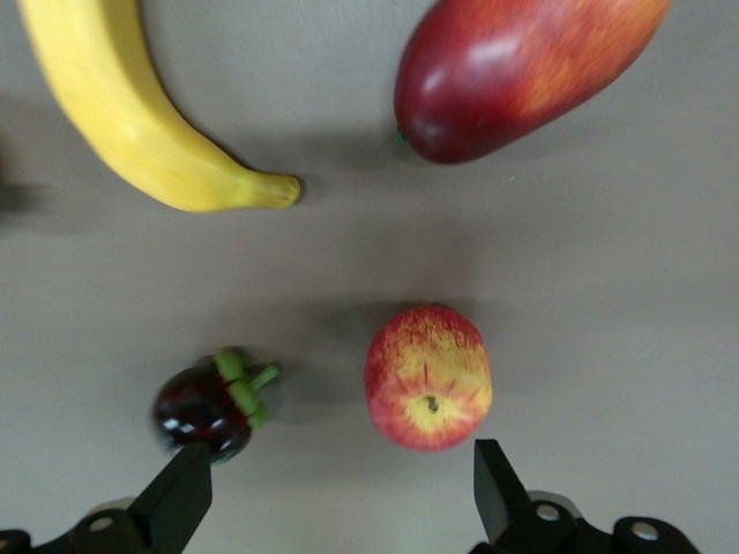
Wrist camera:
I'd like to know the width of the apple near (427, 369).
65 mm
